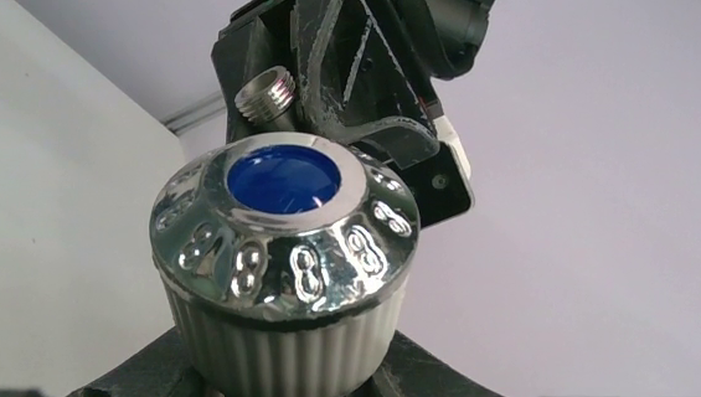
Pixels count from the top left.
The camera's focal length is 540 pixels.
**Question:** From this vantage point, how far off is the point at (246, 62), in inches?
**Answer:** The distance between the lens and the point at (246, 62) is 8.0in.

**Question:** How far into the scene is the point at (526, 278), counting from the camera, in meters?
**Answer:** The distance from the camera to the point at (526, 278) is 0.804m.

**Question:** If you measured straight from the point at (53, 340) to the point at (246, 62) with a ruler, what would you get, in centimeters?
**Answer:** The distance from the point at (53, 340) to the point at (246, 62) is 38.9cm.

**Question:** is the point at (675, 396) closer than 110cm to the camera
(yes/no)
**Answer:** Yes.

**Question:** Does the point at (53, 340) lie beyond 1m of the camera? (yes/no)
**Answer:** No.

